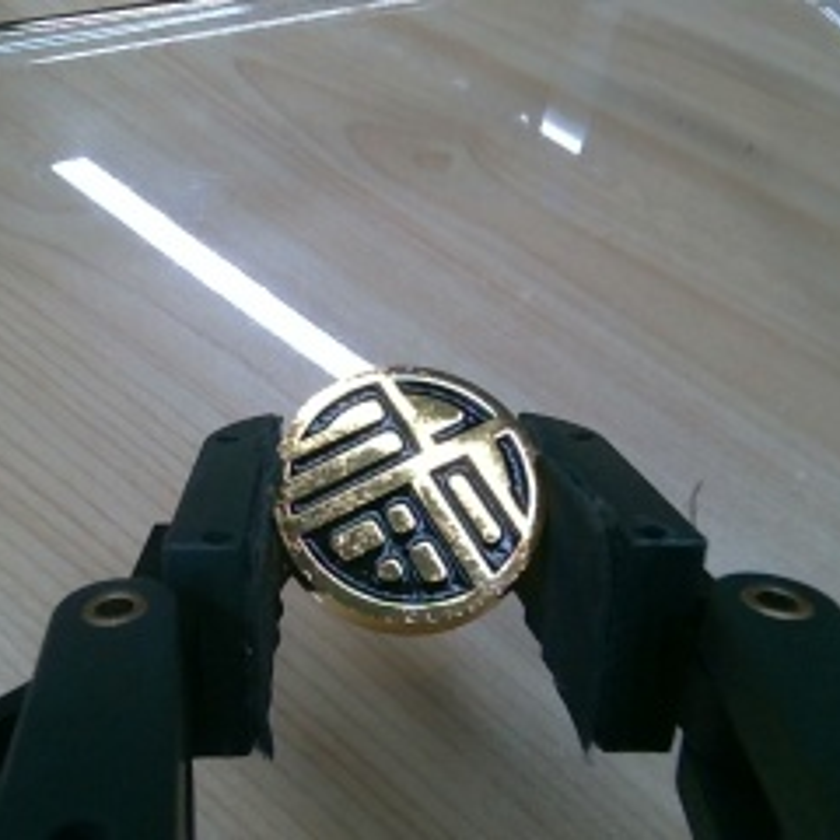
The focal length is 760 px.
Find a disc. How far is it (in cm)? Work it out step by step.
Pixel: (407, 495)
Opposite edges: (409, 369), (409, 628)
Size in the image = 628 - 369 = 259 px
Physical size: about 3.2 cm
Distance from the camera = focal length * physical size / size in the image = 760 * 3.2 / 259 = 9.4 cm
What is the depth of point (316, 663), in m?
0.133
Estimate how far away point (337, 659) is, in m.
0.133
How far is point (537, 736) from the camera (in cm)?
12.6
